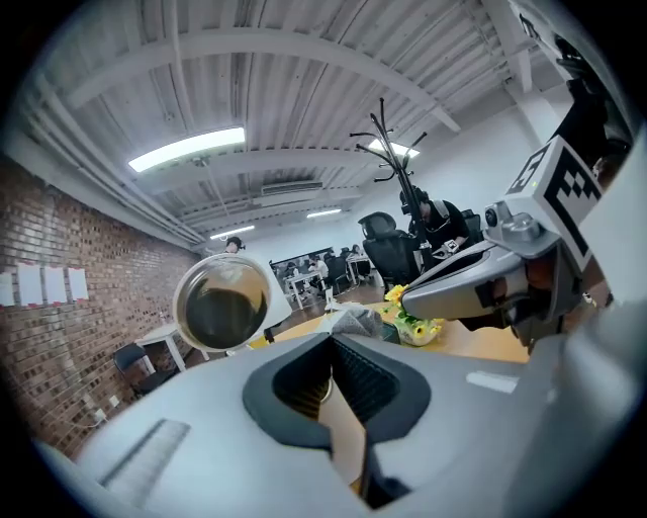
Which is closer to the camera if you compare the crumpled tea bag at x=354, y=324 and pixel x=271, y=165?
The crumpled tea bag at x=354, y=324
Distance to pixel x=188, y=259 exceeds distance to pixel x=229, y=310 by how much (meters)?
About 2.92 metres
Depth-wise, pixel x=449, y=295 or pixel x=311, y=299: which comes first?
Pixel x=449, y=295
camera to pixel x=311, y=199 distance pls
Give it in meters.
About 3.97 metres
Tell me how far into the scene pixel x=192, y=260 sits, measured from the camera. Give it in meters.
About 3.24 metres
